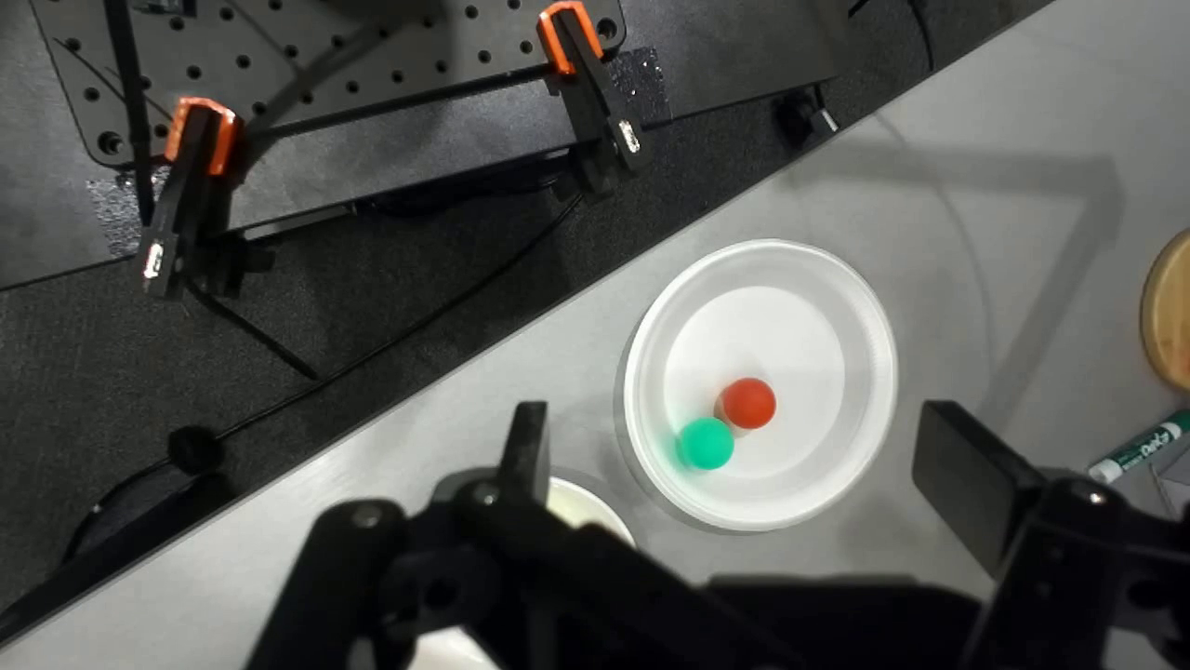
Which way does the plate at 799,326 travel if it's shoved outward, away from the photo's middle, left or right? right
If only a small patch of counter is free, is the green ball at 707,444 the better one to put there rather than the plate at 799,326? yes
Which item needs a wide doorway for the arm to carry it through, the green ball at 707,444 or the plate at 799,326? the plate
